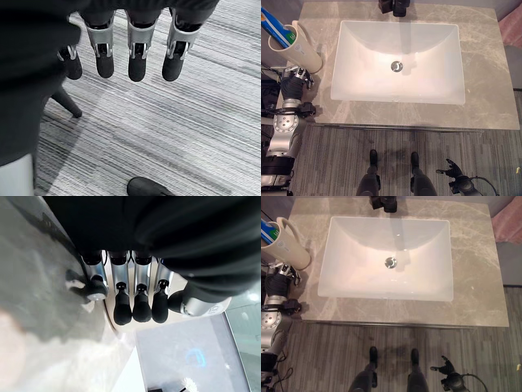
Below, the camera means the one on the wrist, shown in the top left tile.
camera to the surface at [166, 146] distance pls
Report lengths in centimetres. Depth: 58.5 centimetres.
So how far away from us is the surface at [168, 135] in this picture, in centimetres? I'd say 59.6 centimetres.
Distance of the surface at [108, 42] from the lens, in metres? The surface at [108, 42] sits about 0.160 metres away.
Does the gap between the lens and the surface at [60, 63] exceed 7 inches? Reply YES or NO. NO
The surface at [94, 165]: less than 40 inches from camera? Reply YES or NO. YES
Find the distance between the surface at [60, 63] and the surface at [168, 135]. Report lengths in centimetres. It's about 54.6 centimetres.
